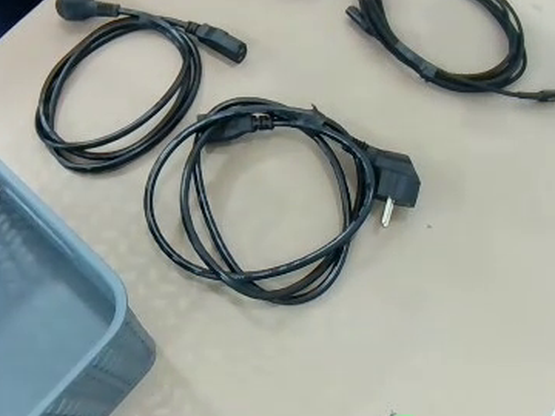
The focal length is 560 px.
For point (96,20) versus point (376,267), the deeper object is point (96,20).
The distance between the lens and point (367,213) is 0.394 metres.
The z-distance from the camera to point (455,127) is 0.454 metres.
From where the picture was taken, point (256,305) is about 0.393 metres away.
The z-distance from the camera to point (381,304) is 0.393 metres.
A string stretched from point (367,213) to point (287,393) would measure 0.138 metres.
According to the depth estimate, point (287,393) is 0.367 metres from the camera.
